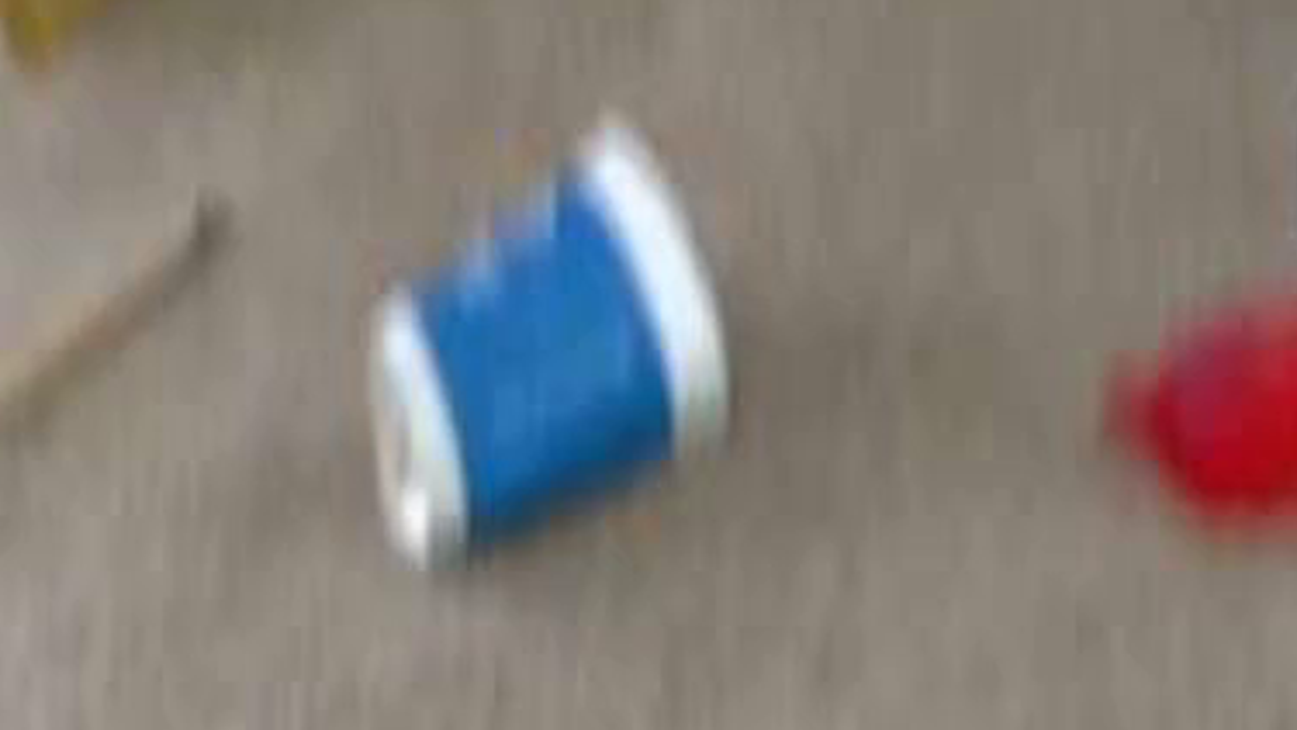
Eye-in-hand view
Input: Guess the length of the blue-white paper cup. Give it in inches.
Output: 4.9
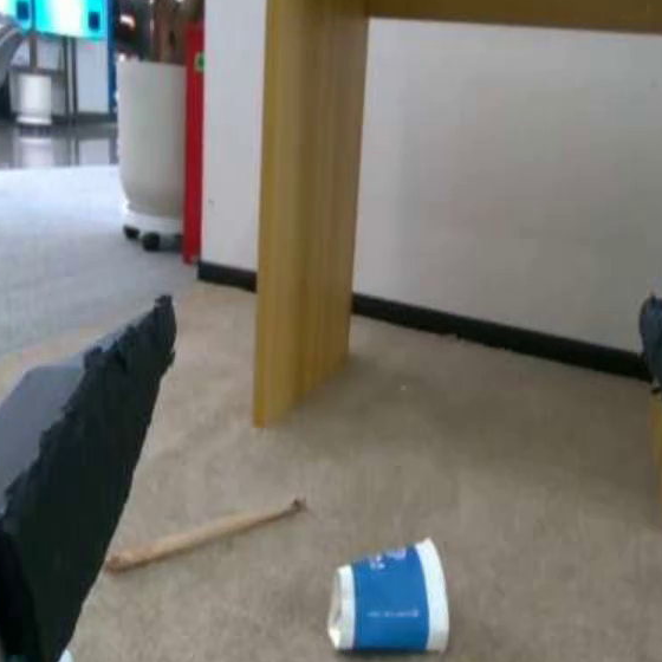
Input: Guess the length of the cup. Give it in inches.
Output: 4.8
